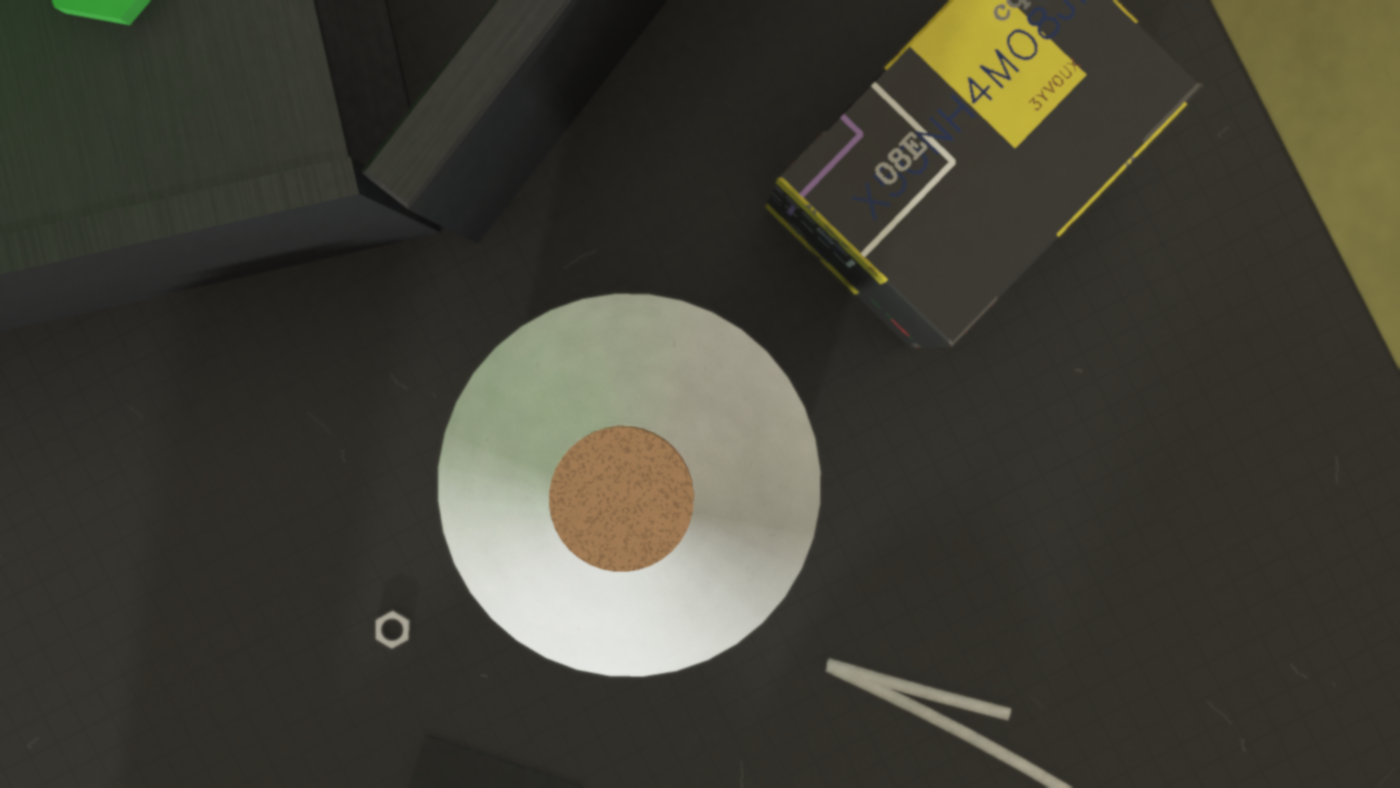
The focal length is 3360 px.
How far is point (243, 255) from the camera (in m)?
0.896
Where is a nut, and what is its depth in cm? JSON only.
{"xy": [405, 626], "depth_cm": 99.9}
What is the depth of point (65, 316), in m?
1.000
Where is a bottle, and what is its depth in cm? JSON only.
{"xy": [629, 484], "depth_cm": 69.3}
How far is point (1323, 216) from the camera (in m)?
1.879
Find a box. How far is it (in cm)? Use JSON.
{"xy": [977, 154], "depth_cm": 83.6}
